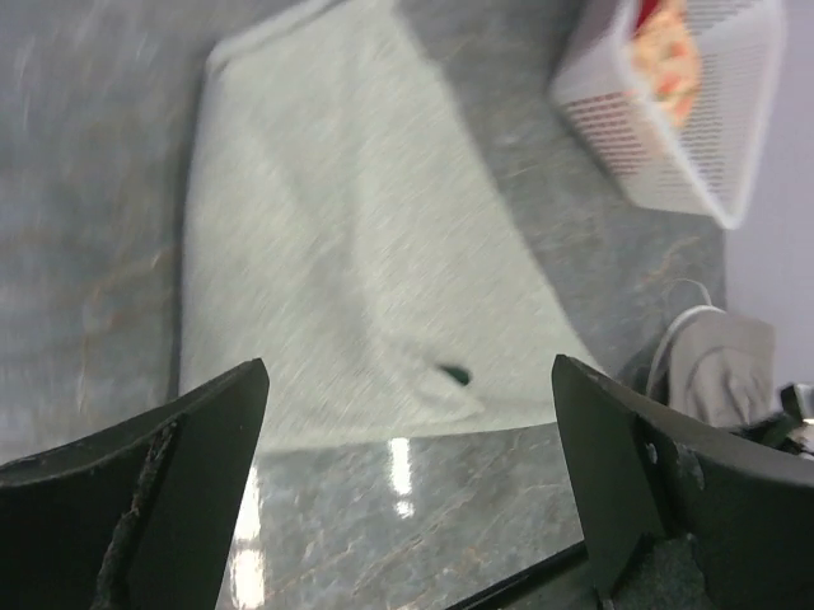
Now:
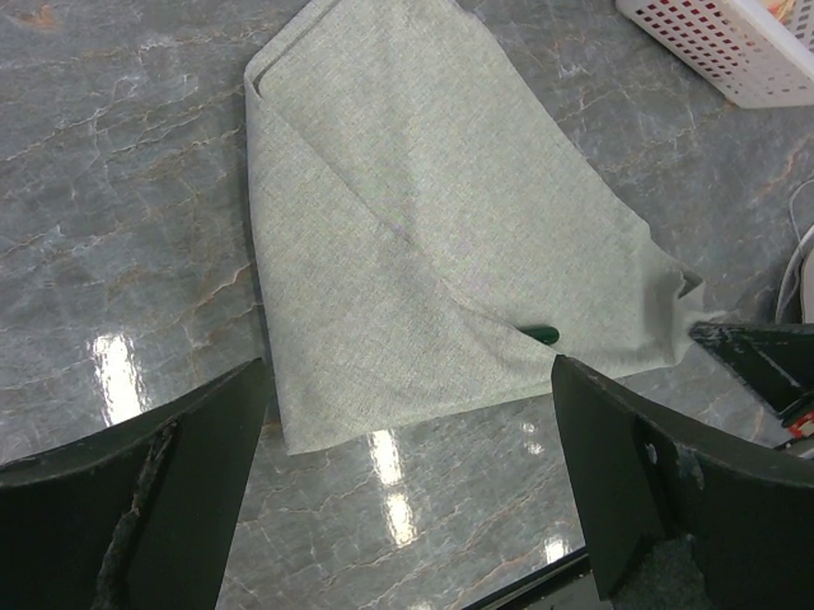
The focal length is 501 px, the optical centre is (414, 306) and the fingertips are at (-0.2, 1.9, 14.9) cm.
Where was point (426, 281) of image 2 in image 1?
[355, 302]
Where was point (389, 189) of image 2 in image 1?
[333, 205]
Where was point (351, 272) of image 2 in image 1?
[283, 279]
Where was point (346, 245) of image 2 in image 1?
[282, 250]
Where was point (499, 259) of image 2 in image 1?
[425, 296]
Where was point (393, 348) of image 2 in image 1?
[313, 364]
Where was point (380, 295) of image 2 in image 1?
[309, 307]
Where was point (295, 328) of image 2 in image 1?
[214, 326]
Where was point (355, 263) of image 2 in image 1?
[288, 270]
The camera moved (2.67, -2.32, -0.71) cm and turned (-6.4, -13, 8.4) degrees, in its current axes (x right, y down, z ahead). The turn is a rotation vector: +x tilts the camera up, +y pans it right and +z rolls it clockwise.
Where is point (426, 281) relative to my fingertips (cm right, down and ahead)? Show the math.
Match in image 1: (355, 302)
Lens distortion: small
Corrected for the turn = (355, 302) rotated by (6.4, 13, -8.4) degrees = (465, 246)
Disparity in x = 465 - 426 = 39 px
Pixels from centre = 465 - 414 = 51 px
Depth = (focal length · move right - pixels from centre · move ahead) / disparity = (501 · 2.67 - 51 · (-0.71)) / 39 = (1337.67 - (-36.21)) / 39 = 1373.88 / 39 = 35.2 cm
Right of the camera = (x - centre x) · depth / focal length = (426 - 414) · 35.2 / 501 = 0.8 cm
Down from the camera = (y - centre y) · depth / focal length = (281 - 306) · 35.2 / 501 = -1.8 cm
From the fingertips = (right, down, depth) - fingertips = (0.8, -1.8, 35.2) - (-0.2, 1.9, 14.9) = (1.0, -3.7, 20.3) cm
Between the fingers? no
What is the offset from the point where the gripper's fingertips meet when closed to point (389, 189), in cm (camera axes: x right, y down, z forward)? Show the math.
Match in image 1: (333, 205)
Lens distortion: small
Corrected for the turn = (333, 205) rotated by (6.4, 13, -8.4) degrees = (428, 152)
Disparity in x = 428 - 389 = 39 px
Pixels from centre = 428 - 414 = 14 px
Depth = (focal length · move right - pixels from centre · move ahead) / disparity = (501 · 2.67 - 14 · (-0.71)) / 39 = (1337.67 - (-9.94)) / 39 = 1347.61 / 39 = 34.6 cm
Right of the camera = (x - centre x) · depth / focal length = (389 - 414) · 34.6 / 501 = -1.7 cm
Down from the camera = (y - centre y) · depth / focal length = (189 - 306) · 34.6 / 501 = -8.1 cm
From the fingertips = (right, down, depth) - fingertips = (-1.7, -8.1, 34.6) - (-0.2, 1.9, 14.9) = (-1.5, -10.0, 19.7) cm
Between the fingers? no
